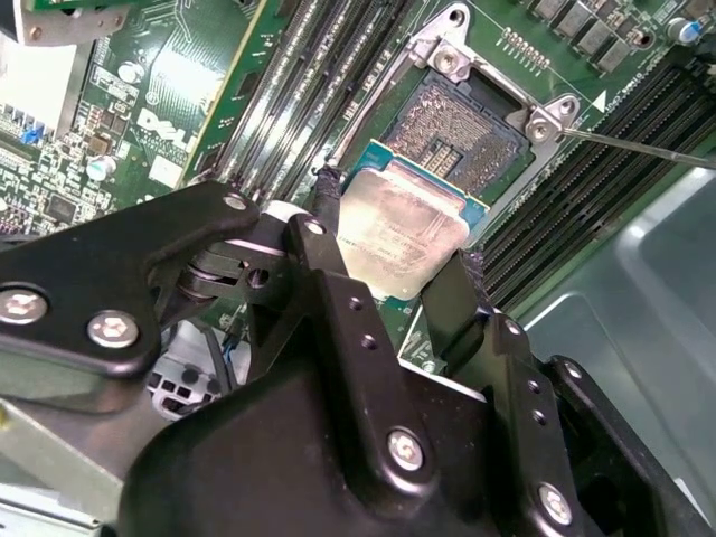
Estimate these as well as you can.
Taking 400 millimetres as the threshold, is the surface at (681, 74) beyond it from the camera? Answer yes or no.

no

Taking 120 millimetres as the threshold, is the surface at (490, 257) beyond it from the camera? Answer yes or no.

yes

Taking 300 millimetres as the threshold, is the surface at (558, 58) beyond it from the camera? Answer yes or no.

no

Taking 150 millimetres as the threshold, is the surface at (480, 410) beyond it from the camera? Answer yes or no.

no

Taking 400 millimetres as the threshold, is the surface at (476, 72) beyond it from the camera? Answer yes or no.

no

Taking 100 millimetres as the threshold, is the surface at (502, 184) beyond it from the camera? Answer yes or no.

yes

